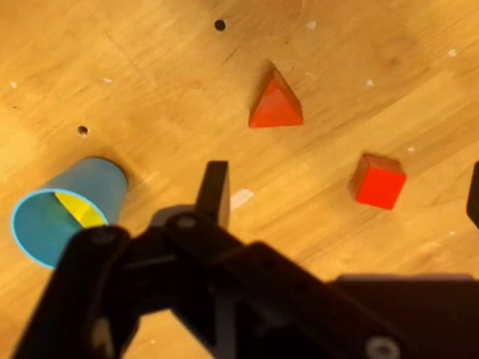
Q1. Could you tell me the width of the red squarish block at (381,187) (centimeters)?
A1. 4.6 centimeters.

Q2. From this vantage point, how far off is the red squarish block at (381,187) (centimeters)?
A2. 42.3 centimeters.

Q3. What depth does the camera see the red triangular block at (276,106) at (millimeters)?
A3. 381 millimeters.

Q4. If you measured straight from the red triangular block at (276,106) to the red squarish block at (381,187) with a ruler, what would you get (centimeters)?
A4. 13.1 centimeters.

